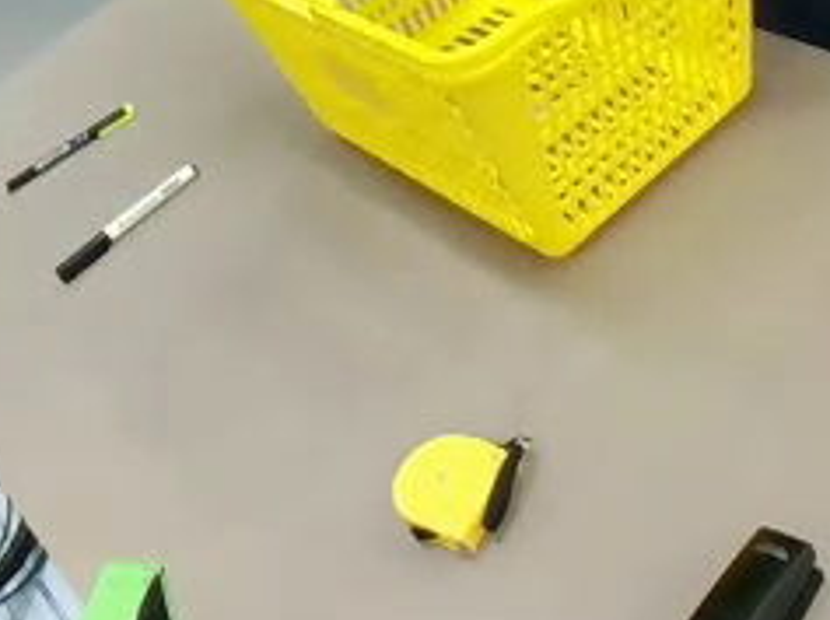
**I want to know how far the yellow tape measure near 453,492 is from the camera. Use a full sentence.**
Relative to the camera, the yellow tape measure near 453,492 sits at a depth of 64.5 centimeters.

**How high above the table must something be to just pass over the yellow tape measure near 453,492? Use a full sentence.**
The top of the yellow tape measure near 453,492 is 2.5 centimeters above the table.

